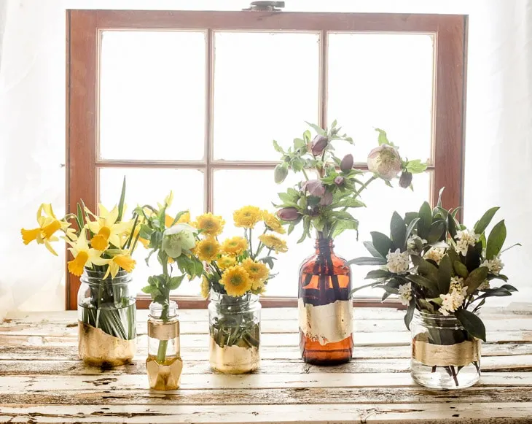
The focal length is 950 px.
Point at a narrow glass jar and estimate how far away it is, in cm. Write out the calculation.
Position in the image: (326, 306)
Edges: (323, 238), (327, 363)
Size in the image = √((327 − 323)² + (363 − 238)²) = 125 px
Actual size ≈ 17.3 cm
Depth = focal length × actual size ÷ size in the image = 950 × 17.3 ÷ 125 = 131.5 cm
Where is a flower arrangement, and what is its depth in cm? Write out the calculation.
Position in the image: (440, 279)
Edges: (423, 205), (458, 386)
Size in the image = √((458 − 423)² + (386 − 205)²) = 184 px
Actual size ≈ 23.9 cm
Depth = focal length × actual size ÷ size in the image = 950 × 23.9 ÷ 184 = 123.4 cm
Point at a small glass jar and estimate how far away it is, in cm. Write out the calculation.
Position in the image: (106, 319)
Edges: (104, 272), (108, 367)
Size in the image = √((108 − 104)² + (367 − 272)²) = 95 px
Actual size ≈ 12.9 cm
Depth = focal length × actual size ÷ size in the image = 950 × 12.9 ÷ 95 = 129.0 cm
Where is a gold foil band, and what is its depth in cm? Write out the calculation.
Position in the image: (446, 353)
Edges: (412, 352), (479, 353)
Size in the image = √((479 − 412)² + (353 − 352)²) = 67 px
Actual size ≈ 8.7 cm
Depth = focal length × actual size ÷ size in the image = 950 × 8.7 ÷ 67 = 123.4 cm
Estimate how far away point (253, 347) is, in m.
1.284
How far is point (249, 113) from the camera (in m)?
1.620
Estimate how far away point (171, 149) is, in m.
1.626
